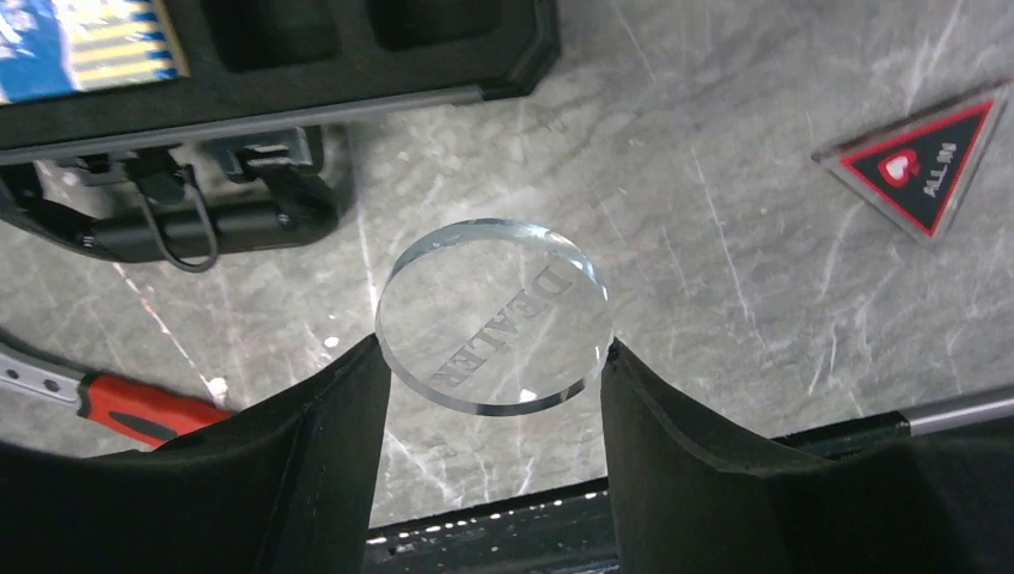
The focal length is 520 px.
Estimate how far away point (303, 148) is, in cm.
18.0
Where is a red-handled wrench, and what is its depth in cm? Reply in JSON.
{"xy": [153, 415], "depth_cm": 28.5}
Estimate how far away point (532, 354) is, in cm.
13.6
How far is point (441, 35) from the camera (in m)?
0.18
